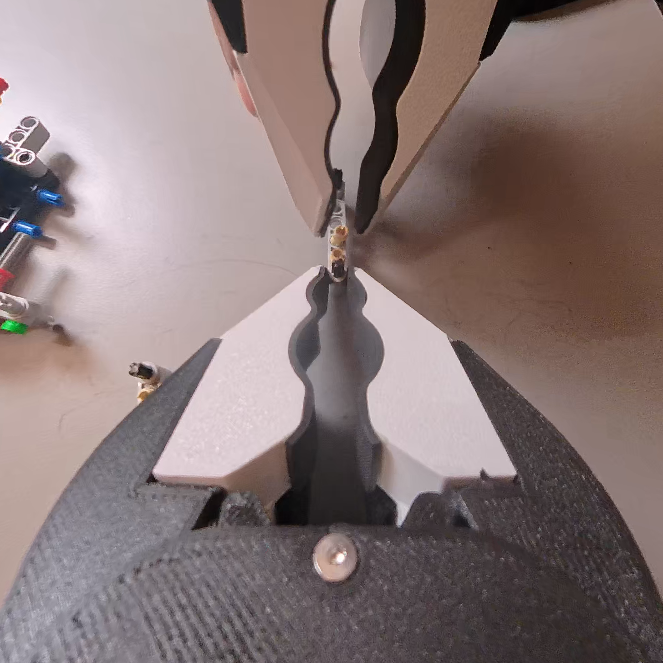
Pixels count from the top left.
**At what distance from the camera does the spot at [582, 26] appear?
A: 13.5 inches
B: 8.3 inches
C: 21.9 inches
D: 35.6 inches**
B

**Tell me the distance between the camera and the short light-grey Lego beam at pixel [337, 243].
A: 12.3 inches
B: 5.7 inches**
B

**Camera-to-white table at pixel [138, 11] range?
A: 4.2 inches
B: 7.3 inches**
B

